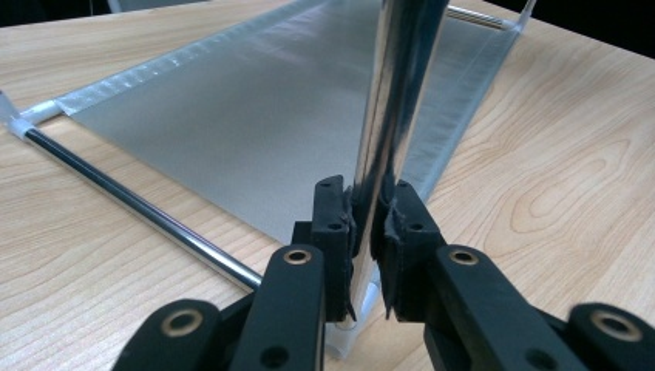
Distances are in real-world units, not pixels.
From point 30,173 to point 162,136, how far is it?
7.9 cm

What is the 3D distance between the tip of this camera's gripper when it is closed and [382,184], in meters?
0.030

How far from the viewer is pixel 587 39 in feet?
1.470

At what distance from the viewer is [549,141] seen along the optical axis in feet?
0.893

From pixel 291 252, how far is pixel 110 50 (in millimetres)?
358

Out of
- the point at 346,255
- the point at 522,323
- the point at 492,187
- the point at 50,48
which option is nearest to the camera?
the point at 522,323

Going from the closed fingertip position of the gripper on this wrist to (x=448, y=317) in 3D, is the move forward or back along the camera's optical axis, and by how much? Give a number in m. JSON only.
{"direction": "back", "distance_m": 0.048}

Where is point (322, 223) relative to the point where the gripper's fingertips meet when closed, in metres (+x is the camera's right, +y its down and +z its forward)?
(-0.011, 0.002, -0.031)

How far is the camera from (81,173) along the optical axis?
8.17 inches

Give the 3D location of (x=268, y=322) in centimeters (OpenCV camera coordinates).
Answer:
(-1.0, 2.2, 5.4)

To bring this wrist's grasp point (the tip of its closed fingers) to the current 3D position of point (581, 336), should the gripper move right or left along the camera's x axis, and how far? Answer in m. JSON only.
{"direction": "right", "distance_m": 0.031}

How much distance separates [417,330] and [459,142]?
15.8 cm

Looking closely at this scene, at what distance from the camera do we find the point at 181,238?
7.07 inches

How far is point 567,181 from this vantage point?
23.8cm

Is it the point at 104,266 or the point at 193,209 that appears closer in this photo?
the point at 104,266

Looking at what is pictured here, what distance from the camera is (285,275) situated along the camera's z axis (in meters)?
0.066

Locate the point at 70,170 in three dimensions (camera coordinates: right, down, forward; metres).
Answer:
(-0.162, -0.010, 0.210)

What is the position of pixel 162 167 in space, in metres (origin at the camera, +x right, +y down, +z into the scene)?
(-0.108, -0.012, 0.218)

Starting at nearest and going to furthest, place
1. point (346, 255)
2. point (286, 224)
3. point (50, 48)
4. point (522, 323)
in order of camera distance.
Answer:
1. point (522, 323)
2. point (346, 255)
3. point (286, 224)
4. point (50, 48)

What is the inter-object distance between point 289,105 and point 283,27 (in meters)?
0.170

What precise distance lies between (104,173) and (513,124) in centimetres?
31.3

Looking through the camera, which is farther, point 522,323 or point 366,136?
point 366,136

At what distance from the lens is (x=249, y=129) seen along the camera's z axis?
25.4 cm

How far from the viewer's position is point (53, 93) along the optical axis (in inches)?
10.57

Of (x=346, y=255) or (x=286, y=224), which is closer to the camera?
(x=346, y=255)

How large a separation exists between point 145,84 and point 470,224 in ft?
0.921

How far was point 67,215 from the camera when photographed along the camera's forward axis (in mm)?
186
